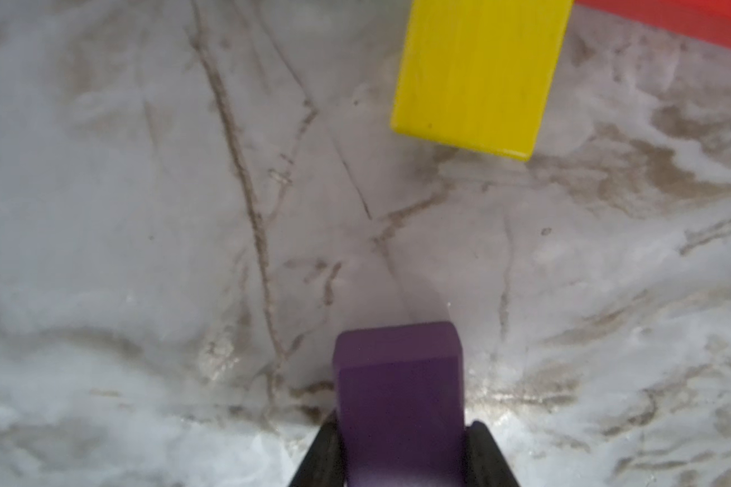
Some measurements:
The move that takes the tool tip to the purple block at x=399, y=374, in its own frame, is 1 mm left, 23 mm up and 2 mm back.
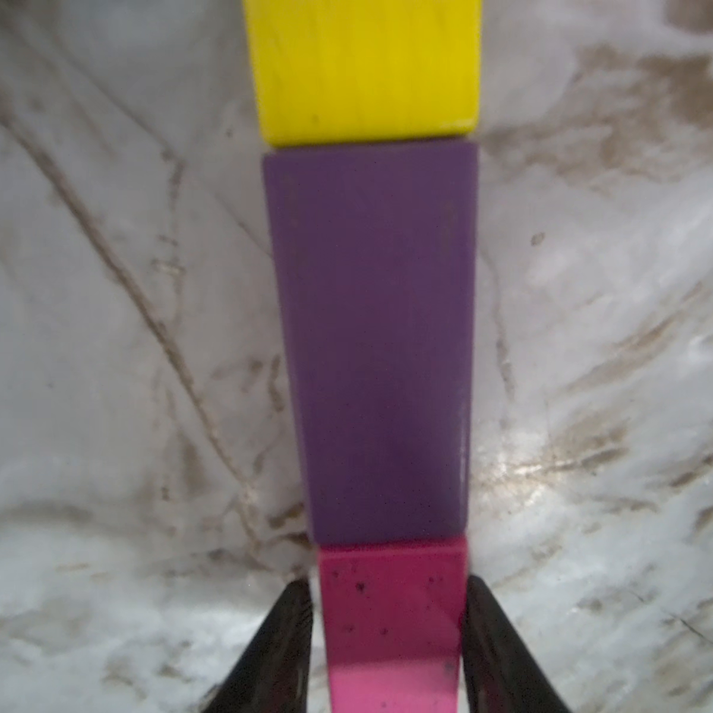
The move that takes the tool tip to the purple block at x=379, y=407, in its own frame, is 1 mm left, 54 mm up and 8 mm back.
